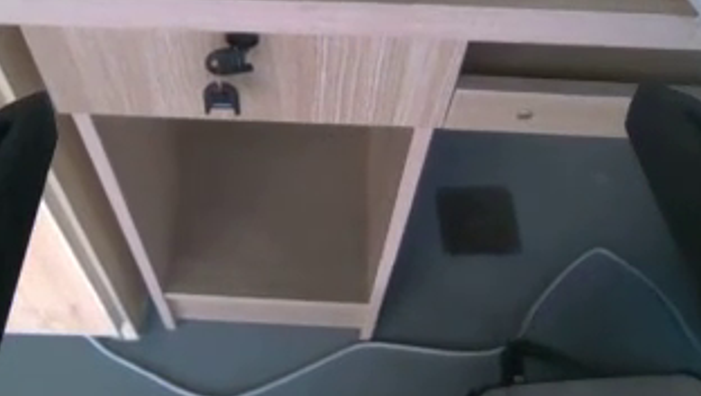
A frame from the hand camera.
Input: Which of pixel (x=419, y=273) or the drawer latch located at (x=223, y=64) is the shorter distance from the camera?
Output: The drawer latch located at (x=223, y=64).
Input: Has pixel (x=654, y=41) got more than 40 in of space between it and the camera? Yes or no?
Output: No.
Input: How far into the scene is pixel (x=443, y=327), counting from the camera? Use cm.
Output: 103.0 cm.
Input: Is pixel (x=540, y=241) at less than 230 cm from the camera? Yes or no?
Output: Yes.
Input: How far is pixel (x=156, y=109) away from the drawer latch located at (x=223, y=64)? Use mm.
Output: 102 mm.
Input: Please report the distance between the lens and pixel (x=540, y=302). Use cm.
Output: 105.9 cm.
